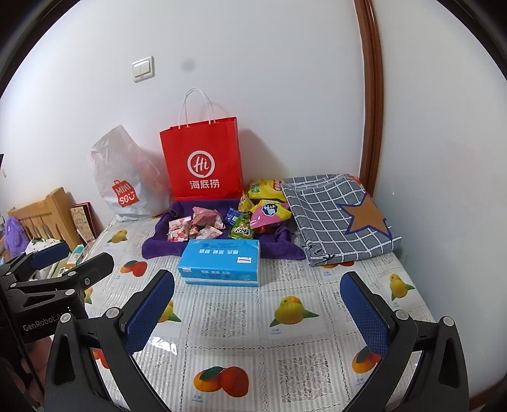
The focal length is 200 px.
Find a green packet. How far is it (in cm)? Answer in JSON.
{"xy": [242, 230], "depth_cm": 47.5}
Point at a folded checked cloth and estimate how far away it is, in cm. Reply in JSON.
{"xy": [336, 215], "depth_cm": 51.3}
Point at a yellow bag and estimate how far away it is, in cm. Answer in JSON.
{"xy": [265, 189], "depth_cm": 62.3}
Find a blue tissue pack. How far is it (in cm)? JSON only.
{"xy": [222, 265], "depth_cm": 34.5}
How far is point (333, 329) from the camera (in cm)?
27.3
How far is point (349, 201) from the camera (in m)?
0.55
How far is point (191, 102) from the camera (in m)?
0.54
